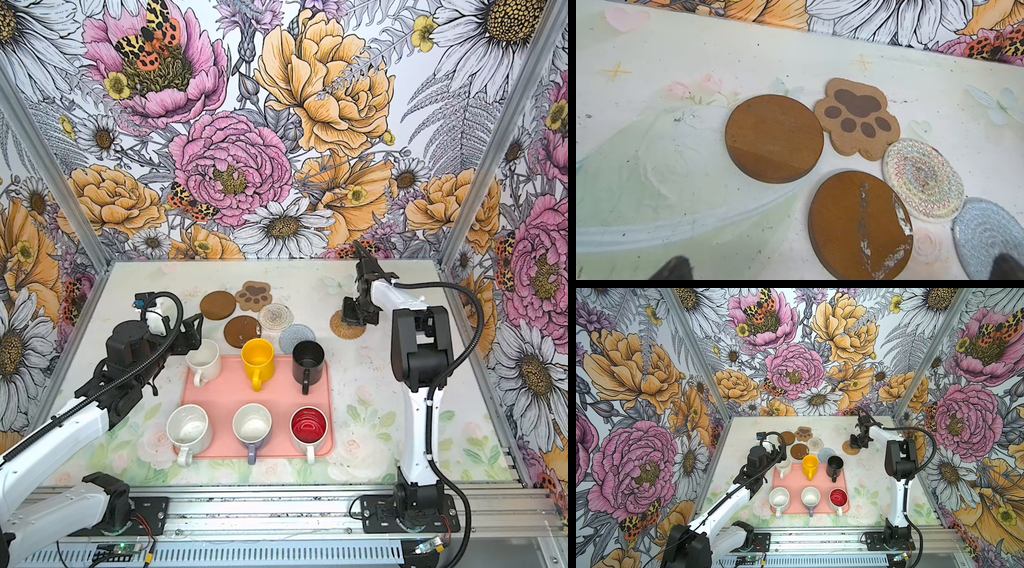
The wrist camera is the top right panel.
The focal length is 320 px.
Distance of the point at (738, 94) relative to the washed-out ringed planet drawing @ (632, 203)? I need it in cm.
16 cm
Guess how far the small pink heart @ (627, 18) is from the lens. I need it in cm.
45 cm
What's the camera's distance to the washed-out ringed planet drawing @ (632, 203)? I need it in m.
0.32 m
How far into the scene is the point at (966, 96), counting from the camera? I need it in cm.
51 cm
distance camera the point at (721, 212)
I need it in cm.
33 cm
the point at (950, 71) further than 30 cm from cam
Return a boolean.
true
